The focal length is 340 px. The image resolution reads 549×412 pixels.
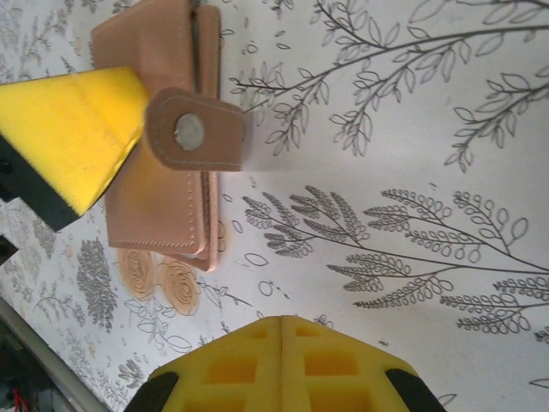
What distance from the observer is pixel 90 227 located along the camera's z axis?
218mm

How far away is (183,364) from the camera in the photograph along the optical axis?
0.220 ft

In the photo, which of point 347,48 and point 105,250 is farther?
point 105,250

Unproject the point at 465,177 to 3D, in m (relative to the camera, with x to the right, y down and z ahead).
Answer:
(0.045, -0.007, 0.080)

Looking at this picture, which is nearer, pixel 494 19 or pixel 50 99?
pixel 494 19

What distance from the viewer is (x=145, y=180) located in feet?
0.478

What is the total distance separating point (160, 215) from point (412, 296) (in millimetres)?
104

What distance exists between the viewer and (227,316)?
14.1 centimetres

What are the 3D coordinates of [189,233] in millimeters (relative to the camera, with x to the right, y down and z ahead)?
(-36, 11, 136)

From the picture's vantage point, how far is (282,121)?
11.3 cm

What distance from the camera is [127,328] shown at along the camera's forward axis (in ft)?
0.656

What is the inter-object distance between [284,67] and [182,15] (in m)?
0.047

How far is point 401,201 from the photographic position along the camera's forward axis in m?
0.090

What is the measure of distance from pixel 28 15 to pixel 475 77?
31.2 cm

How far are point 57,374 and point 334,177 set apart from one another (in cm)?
32.7

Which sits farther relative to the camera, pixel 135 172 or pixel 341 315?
pixel 135 172

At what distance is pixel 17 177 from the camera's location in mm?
131
